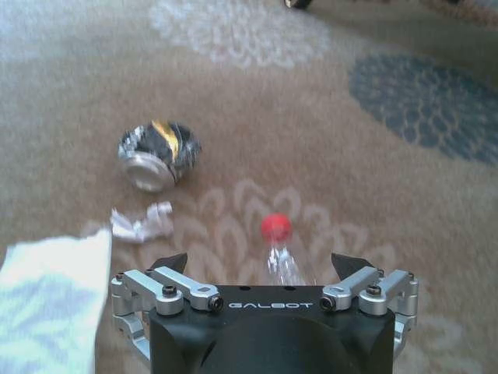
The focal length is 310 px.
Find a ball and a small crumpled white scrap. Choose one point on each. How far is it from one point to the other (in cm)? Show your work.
Ball: at (157, 153), depth: about 36.0 cm
Small crumpled white scrap: at (143, 224), depth: about 33.8 cm
Difference in the image plane: about 8.2 cm
Depth difference = 36.0 - 33.8 = 2.2 cm
Total distance = sqrt(difference in the image plane^2 + depth difference^2) = sqrt(8.2^2 + 2.2^2) = 8.5 cm
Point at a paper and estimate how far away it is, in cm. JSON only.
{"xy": [50, 301], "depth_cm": 26.7}
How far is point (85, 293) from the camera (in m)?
0.273
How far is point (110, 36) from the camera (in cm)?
61.7
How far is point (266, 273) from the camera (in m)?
0.328
